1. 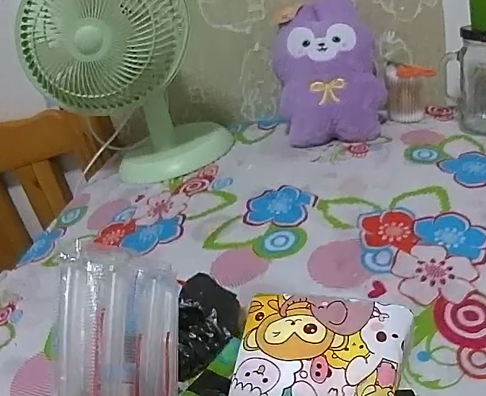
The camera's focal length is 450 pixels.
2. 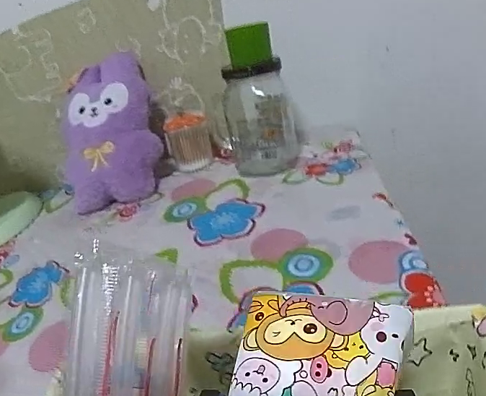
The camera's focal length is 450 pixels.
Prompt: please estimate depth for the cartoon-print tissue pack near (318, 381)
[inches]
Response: Around 4.3 inches.

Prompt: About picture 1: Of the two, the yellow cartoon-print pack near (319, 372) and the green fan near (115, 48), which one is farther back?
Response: The green fan sits farther back.

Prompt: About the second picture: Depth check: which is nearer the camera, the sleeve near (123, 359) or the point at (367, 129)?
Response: The sleeve near (123, 359) is nearer.

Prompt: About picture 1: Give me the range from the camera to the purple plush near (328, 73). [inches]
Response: Looks like 22.0 inches.

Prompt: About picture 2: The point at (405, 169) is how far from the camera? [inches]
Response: It's about 28.3 inches away.

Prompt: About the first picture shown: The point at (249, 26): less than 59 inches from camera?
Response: yes

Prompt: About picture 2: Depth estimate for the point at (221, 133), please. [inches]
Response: Close to 27.1 inches.

